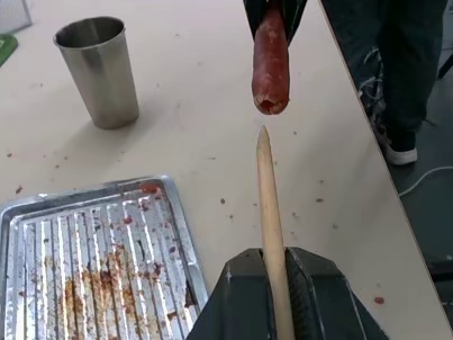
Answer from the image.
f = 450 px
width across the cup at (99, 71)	2.0 inches.
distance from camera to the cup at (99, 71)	14.9 inches.
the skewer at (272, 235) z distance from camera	3.8 inches.
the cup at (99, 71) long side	3.9 inches.
